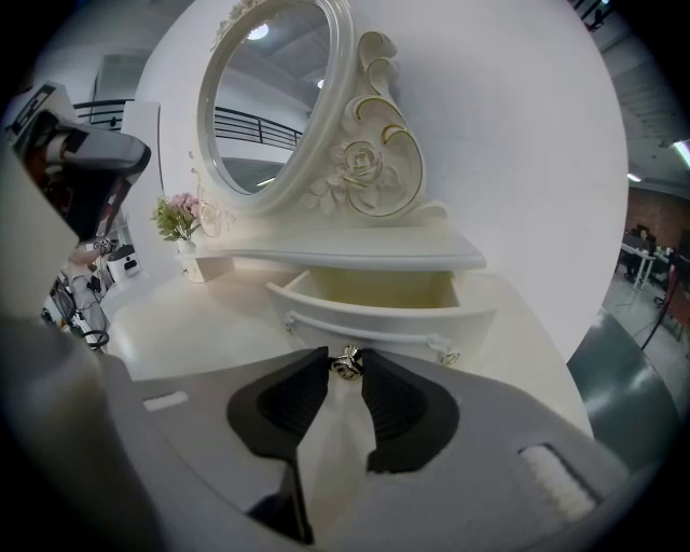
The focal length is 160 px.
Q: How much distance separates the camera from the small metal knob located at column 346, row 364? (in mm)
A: Maybe 99 mm.
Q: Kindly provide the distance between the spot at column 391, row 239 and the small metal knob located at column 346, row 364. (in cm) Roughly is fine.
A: ~13 cm
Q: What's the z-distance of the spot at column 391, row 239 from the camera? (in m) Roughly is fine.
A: It's about 0.17 m away.
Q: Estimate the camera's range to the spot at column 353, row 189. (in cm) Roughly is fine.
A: About 23 cm.
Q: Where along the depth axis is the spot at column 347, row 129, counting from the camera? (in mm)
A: Close to 198 mm.
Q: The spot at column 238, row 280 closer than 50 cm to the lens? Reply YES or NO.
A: YES
